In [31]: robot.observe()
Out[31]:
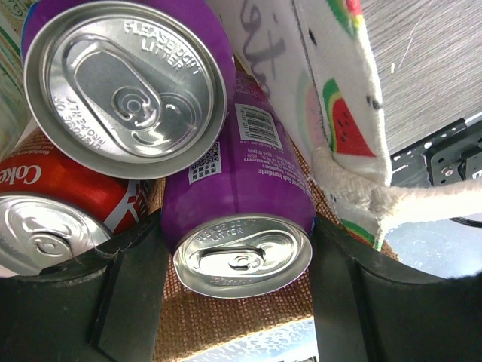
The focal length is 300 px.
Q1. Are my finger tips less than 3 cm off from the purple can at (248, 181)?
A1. no

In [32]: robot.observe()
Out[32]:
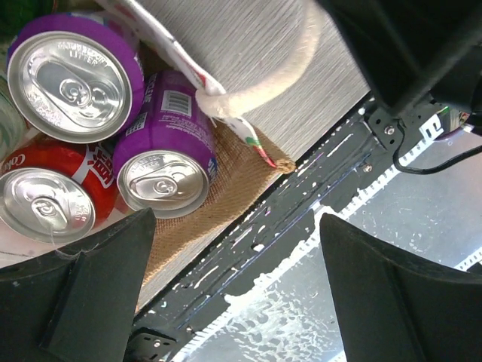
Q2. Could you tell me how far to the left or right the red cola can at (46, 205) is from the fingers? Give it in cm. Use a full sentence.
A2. The lateral shift required before the jaws line up with the red cola can at (46, 205) is 11.2 cm to the left.

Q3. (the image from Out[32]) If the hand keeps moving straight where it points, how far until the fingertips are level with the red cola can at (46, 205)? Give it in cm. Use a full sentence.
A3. Moving straight along its axis, the tool tip reaches the level of the red cola can at (46, 205) after 1.6 cm.

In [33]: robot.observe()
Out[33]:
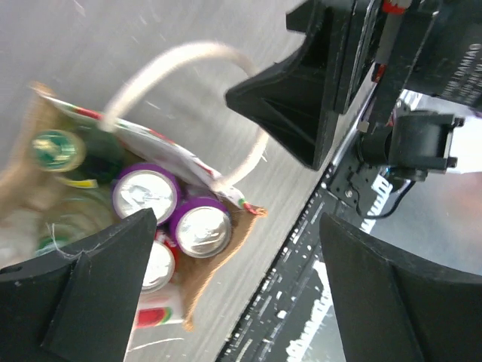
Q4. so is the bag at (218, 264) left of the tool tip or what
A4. yes

